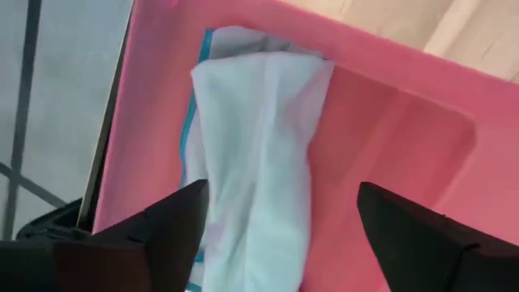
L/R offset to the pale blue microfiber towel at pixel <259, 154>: left: 11 mm
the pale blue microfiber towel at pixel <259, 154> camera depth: 149 mm
